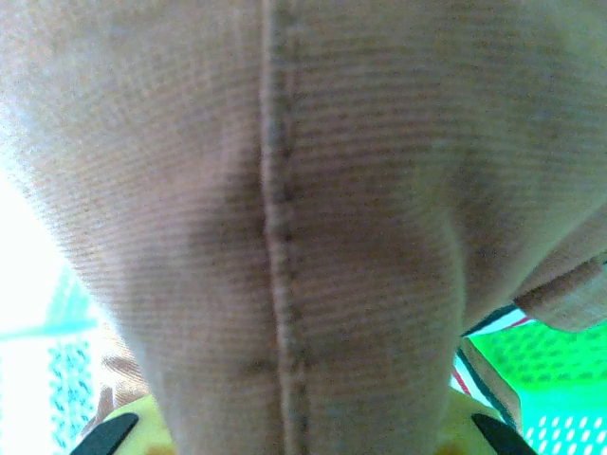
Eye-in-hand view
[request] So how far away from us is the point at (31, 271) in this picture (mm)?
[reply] The depth is 428 mm.
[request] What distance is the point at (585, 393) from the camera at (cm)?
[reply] Around 21.8 cm.
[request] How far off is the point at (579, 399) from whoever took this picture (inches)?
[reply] Close to 8.7 in.
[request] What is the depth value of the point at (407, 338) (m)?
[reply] About 0.053 m.
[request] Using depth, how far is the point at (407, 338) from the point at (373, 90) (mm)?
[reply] Approximately 35 mm.
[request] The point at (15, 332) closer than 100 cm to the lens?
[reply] Yes.
